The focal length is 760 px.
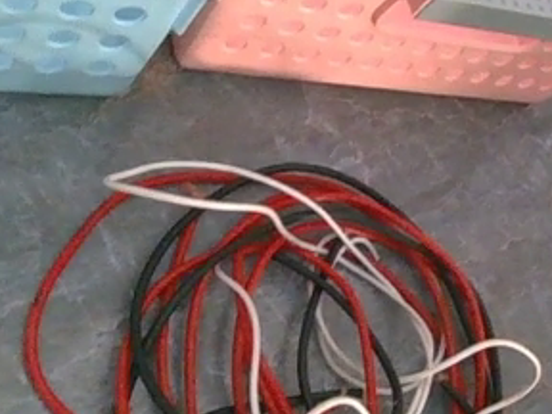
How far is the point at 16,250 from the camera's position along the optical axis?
229mm

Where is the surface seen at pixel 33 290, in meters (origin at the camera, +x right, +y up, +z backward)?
(-0.069, -0.024, -0.227)

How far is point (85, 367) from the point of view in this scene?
225 millimetres

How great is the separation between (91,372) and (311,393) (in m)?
0.069

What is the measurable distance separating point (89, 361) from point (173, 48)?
0.388 feet

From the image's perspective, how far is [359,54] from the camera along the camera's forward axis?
0.284 metres

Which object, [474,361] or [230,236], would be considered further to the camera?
[474,361]

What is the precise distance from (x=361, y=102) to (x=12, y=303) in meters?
0.159

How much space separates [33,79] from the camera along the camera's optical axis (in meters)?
0.237

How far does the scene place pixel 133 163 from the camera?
0.841 feet

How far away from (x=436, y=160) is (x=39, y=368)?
181mm

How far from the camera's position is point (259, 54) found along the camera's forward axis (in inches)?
10.74

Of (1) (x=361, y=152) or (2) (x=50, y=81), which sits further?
(1) (x=361, y=152)

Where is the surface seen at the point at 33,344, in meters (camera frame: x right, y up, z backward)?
(-0.066, -0.037, -0.218)

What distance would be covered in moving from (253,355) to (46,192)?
0.265 feet

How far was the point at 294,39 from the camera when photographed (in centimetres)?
26.6

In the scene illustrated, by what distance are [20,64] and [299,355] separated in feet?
0.407

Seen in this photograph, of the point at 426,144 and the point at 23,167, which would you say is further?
the point at 426,144

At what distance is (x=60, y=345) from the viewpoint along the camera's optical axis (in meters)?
0.224

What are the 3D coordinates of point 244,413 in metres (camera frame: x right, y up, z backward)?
(-0.009, -0.062, -0.234)

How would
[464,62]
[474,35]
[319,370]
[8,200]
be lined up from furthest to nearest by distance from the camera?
[464,62] → [474,35] → [319,370] → [8,200]

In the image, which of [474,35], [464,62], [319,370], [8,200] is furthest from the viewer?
[464,62]

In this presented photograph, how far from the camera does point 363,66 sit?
0.294 metres
